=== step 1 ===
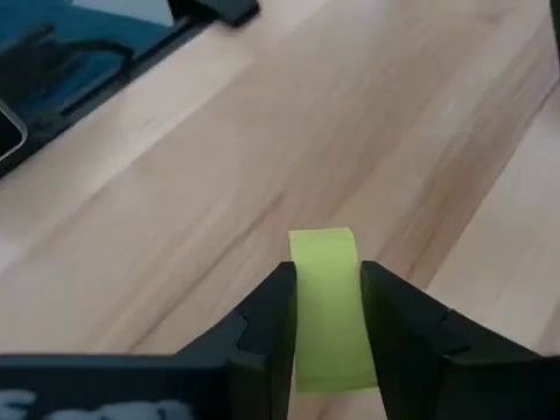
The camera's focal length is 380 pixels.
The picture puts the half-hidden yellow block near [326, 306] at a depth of 97 millimeters.
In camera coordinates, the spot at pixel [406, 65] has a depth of 204 millimeters.
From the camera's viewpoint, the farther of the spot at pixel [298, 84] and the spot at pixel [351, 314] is the spot at pixel [298, 84].
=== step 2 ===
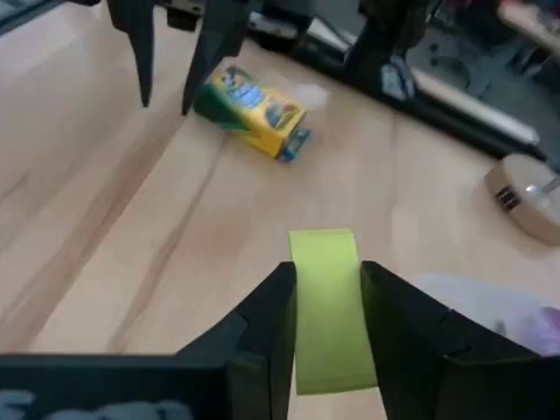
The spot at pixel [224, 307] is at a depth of 266 millimeters.
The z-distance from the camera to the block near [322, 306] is 96 millimeters.
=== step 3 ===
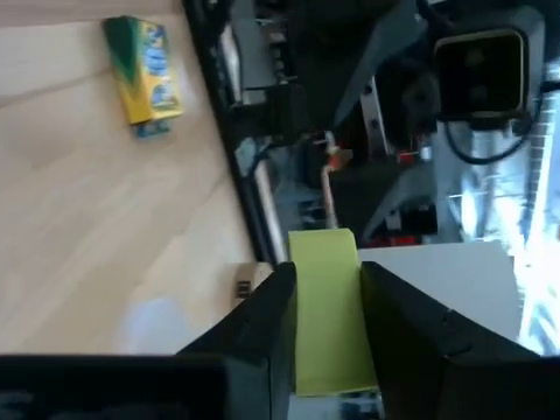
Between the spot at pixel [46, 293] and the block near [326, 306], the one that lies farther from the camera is the spot at pixel [46, 293].
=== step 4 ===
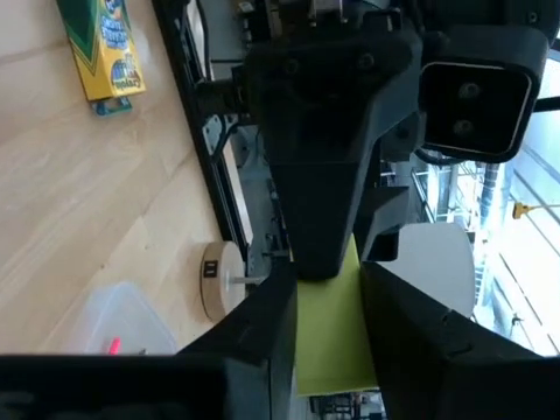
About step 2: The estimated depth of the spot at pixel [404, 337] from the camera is 72 millimeters.
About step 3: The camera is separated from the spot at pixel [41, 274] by 272 millimeters.
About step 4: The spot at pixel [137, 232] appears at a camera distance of 435 millimeters.
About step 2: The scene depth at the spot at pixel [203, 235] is 297 millimeters.
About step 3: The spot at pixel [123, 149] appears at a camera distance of 373 millimeters.
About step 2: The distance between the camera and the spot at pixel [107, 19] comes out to 432 millimeters.
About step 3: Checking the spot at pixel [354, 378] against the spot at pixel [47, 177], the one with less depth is the spot at pixel [354, 378].
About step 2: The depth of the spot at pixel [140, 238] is 275 millimeters.
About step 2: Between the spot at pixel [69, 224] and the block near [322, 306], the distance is 228 millimeters.
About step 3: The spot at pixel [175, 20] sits 502 millimeters from the camera.
